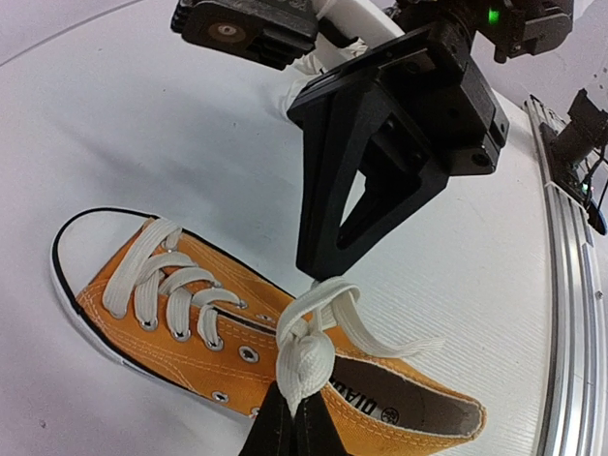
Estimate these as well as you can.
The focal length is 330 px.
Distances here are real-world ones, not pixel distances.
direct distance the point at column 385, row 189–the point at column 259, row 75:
26 centimetres
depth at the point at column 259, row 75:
34 centimetres
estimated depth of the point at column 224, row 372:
13 centimetres
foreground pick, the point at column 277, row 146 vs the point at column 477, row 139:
the point at column 477, row 139
